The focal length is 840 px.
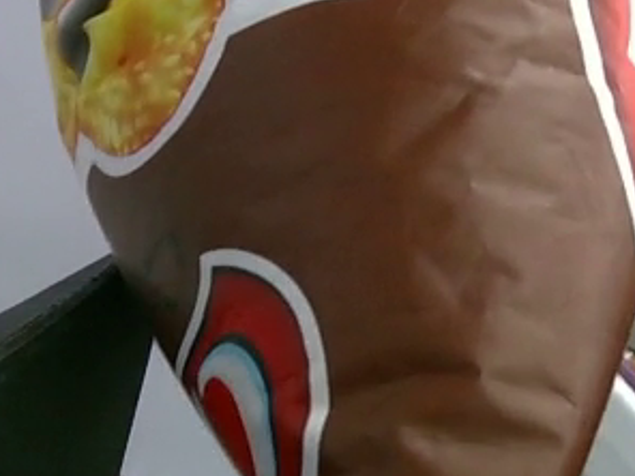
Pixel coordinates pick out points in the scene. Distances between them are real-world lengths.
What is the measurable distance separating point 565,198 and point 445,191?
0.015m

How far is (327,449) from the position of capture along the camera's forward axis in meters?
0.091

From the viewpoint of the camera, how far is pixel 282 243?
0.311 feet

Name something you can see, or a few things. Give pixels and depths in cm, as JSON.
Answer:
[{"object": "bag", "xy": [376, 204], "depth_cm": 9.1}]

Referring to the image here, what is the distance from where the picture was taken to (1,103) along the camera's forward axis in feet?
2.217

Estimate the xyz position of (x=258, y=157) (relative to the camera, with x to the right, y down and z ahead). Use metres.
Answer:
(-0.007, -0.009, 0.096)

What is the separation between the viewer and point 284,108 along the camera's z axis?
0.313 feet

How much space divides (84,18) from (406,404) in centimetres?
6.6

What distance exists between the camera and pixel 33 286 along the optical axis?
0.724 m

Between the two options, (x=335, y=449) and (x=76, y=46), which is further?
(x=76, y=46)

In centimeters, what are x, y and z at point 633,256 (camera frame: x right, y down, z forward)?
(3.8, 0.2, 9.8)

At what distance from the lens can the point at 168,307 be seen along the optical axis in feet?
0.346

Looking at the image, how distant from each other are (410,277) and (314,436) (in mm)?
20

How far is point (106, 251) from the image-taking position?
72.2 centimetres

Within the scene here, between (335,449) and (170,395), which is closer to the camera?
(335,449)

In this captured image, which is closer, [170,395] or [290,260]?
[290,260]

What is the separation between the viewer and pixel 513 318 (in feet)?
0.291
